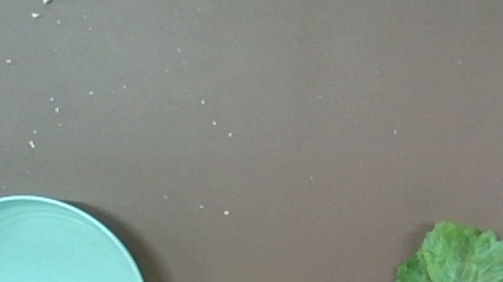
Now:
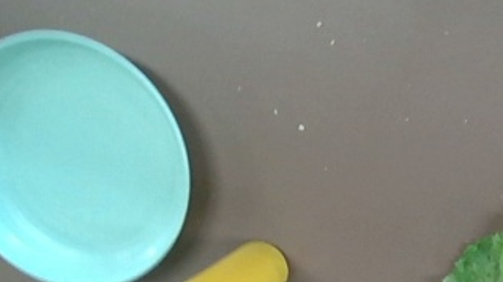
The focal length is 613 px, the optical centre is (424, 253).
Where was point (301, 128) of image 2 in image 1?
[227, 213]
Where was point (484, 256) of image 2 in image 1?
[416, 272]
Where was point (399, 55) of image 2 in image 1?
[288, 127]
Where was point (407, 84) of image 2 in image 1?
[302, 148]
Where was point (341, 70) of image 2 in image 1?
[244, 154]
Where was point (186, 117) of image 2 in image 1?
[129, 234]
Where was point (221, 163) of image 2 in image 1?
[169, 263]
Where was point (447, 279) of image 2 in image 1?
out of view
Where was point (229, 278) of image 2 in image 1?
out of view
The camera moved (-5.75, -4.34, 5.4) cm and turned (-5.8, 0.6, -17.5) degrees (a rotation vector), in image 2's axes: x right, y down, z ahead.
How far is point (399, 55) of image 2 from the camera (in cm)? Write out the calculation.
In image 1: (288, 127)
Lens distortion: small
With the camera's turn undone = (288, 127) rotated by (5.8, -0.6, 17.5) degrees = (332, 24)
Shift in x = 332 − 399 = -67 px
Pixels from centre = 332 − 424 = -92 px
Depth = (focal length × move right − pixels from centre × move ahead) / shift = (613 × (-5.75) − (-92) × 5.4) / (-67) = (-3524.75 − (-496.8)) / (-67) = -3027.95 / (-67) = 45.2 cm
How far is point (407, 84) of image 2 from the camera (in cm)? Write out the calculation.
In image 1: (302, 148)
Lens distortion: small
With the camera's turn undone = (302, 148) rotated by (5.8, -0.6, 17.5) degrees = (340, 49)
Shift in x = 340 − 407 = -67 px
Pixels from centre = 340 − 424 = -84 px
Depth = (focal length × move right − pixels from centre × move ahead) / shift = (613 × (-5.75) − (-84) × 5.4) / (-67) = (-3524.75 − (-453.6)) / (-67) = -3071.15 / (-67) = 45.8 cm
